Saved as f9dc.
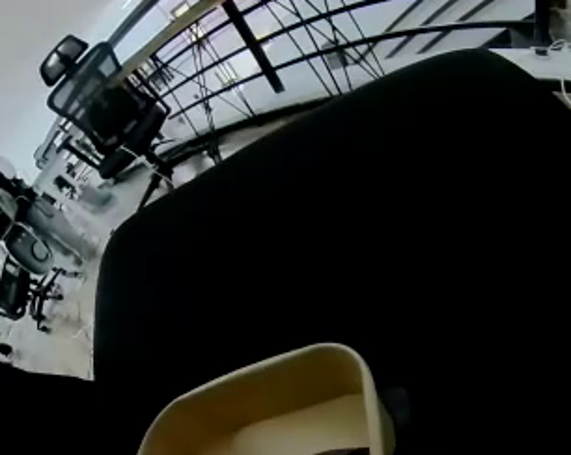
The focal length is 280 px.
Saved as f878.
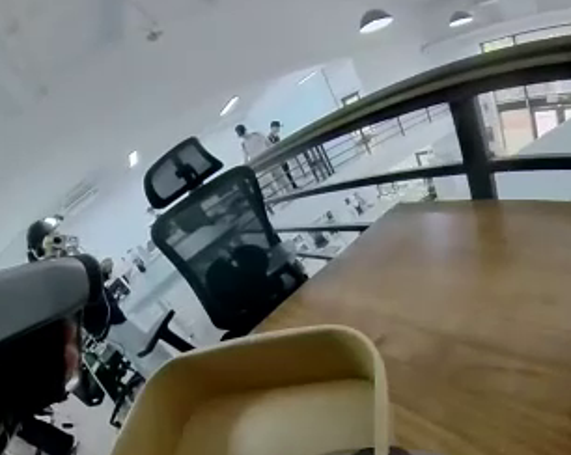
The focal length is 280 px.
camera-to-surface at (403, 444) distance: 0.2 m
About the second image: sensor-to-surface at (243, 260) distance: 1.2 m
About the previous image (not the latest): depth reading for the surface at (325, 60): 1.6 m
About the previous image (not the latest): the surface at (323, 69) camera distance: 1.7 m
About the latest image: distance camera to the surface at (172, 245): 1.3 m
